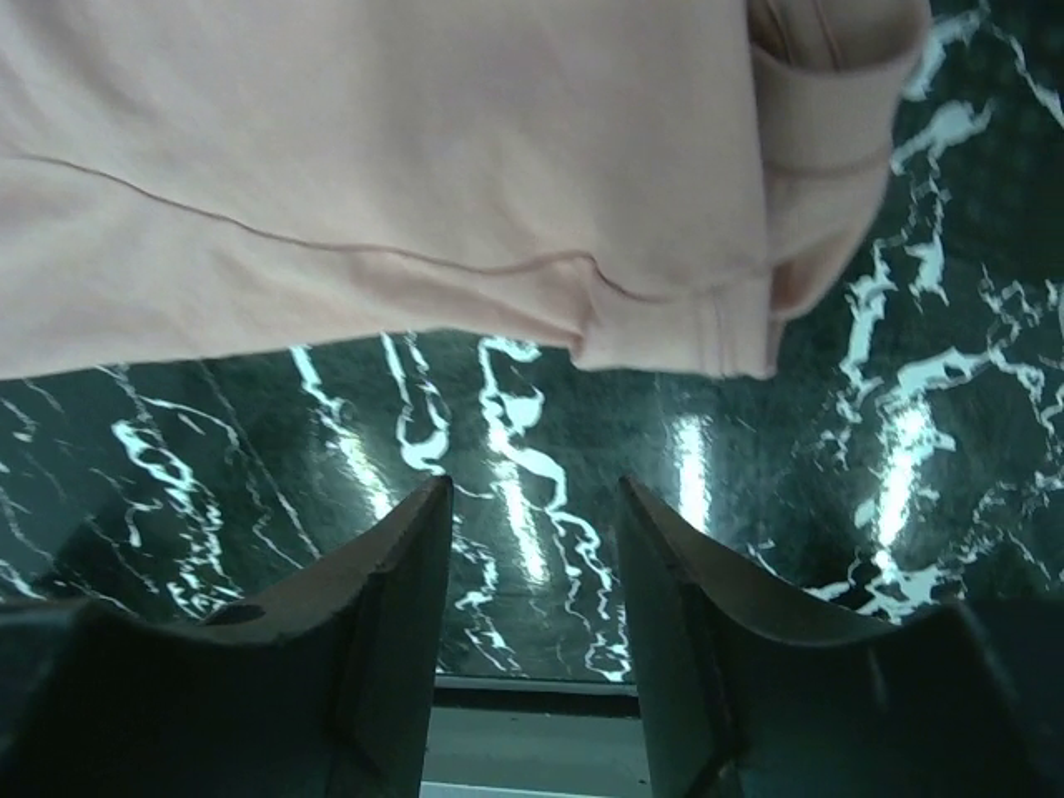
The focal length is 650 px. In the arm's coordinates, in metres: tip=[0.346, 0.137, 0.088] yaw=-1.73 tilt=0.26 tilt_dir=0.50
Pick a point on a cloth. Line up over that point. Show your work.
Cloth: at (634, 183)
Where the gripper would land: (571, 316)
Gap right in the image ≈ 0.017 m
Gap up in the image ≈ 0.058 m
Image right, in the arm's axes = (cos(yaw), sin(yaw)) = (cos(-1.73), sin(-1.73)) = (-0.159, -0.987)
Image up, in the arm's axes = (-sin(yaw), cos(yaw)) = (0.987, -0.159)
Move = gap right * image right + gap up * image up = 0.017 * (-0.159, -0.987) + 0.058 * (0.987, -0.159) = (0.055, -0.026) m
Goal = tip + move = (0.346, 0.137) + (0.055, -0.026) = (0.401, 0.111) m
Distance to move = sqrt(0.055^2 + (-0.026)^2) = 0.061 m
Lined up before moving (within 0.02 m)? 0.061 >= 0.02, so no
